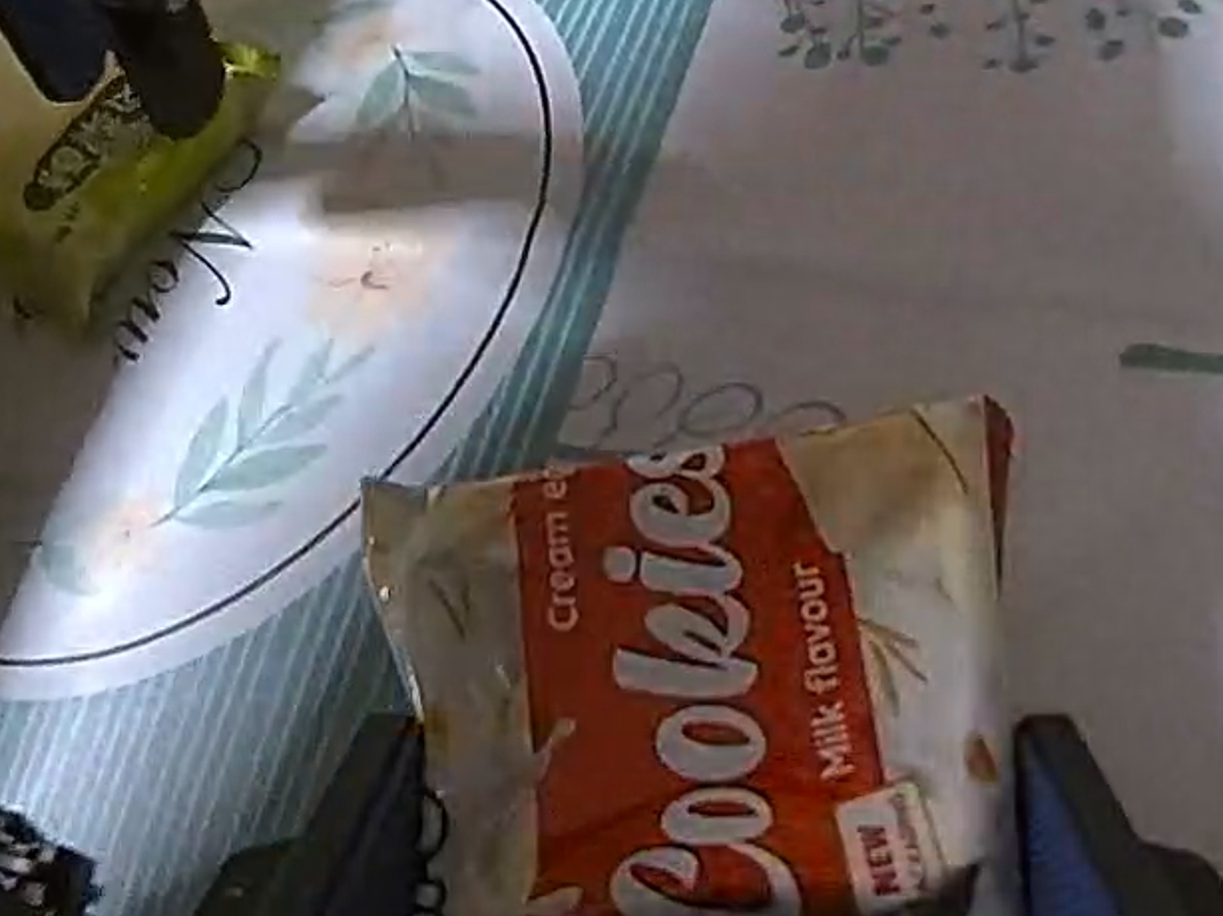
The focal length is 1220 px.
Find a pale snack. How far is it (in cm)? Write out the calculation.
Location: (706, 687)
Edges: (420, 715), (998, 674)
Size in pixels = √((998 - 420)² + (715 - 674)²) = 579 px
Real size ≈ 5.4 cm
Distance from the camera = focal length × real size / size in pixels = 1220 × 5.4 / 579 = 11.4 cm
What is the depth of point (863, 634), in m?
0.11
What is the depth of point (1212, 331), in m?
0.19
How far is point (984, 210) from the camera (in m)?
0.21
